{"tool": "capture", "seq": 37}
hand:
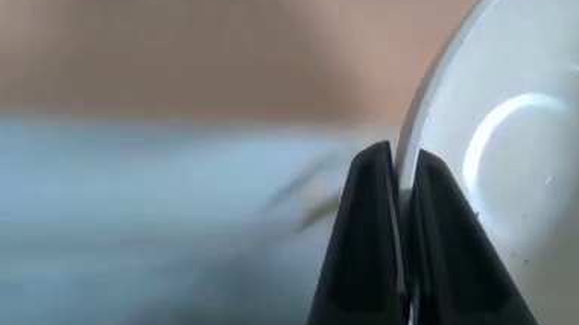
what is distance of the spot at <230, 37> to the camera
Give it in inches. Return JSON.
{"result_in": 9.3}

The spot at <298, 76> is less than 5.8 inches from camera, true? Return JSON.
{"result": false}

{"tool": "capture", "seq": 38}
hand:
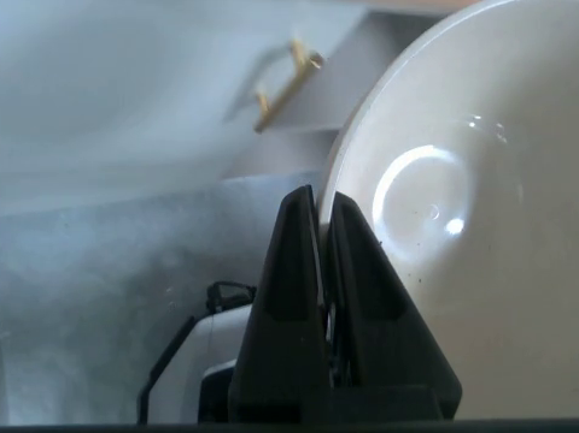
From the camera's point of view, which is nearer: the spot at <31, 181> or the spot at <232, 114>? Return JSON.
{"result": "spot at <232, 114>"}

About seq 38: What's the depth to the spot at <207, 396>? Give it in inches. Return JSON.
{"result_in": 25.9}

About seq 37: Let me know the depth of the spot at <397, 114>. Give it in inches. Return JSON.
{"result_in": 10.4}

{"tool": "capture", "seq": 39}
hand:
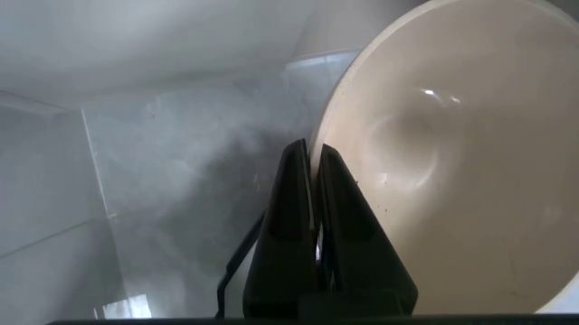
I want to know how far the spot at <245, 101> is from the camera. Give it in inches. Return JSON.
{"result_in": 26.6}

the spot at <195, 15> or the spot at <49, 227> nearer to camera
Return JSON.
{"result": "spot at <195, 15>"}

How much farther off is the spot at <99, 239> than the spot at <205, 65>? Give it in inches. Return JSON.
{"result_in": 6.1}

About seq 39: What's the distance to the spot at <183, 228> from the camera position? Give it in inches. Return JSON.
{"result_in": 26.4}

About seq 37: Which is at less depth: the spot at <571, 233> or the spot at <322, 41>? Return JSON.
{"result": "spot at <571, 233>"}

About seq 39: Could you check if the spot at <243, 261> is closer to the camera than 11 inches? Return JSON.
{"result": false}

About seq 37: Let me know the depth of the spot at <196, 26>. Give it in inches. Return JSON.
{"result_in": 9.1}

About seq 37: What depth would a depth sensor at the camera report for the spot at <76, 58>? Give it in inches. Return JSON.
{"result_in": 8.0}

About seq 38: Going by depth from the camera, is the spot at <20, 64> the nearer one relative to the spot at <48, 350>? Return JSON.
{"result": true}

